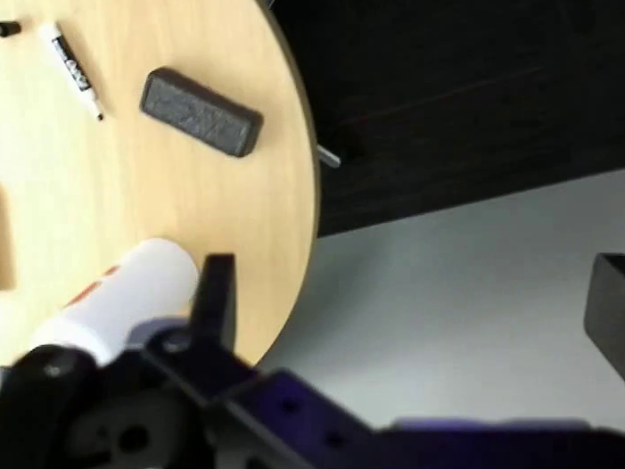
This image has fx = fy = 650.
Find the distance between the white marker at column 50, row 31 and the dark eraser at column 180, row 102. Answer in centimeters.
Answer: about 17.5 centimeters
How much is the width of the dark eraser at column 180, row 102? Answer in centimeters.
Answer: about 5.1 centimeters
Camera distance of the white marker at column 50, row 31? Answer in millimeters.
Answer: about 717 millimeters
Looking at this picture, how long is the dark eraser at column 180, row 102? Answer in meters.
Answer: about 0.130 meters
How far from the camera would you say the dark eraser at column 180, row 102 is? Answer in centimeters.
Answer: about 67.9 centimeters
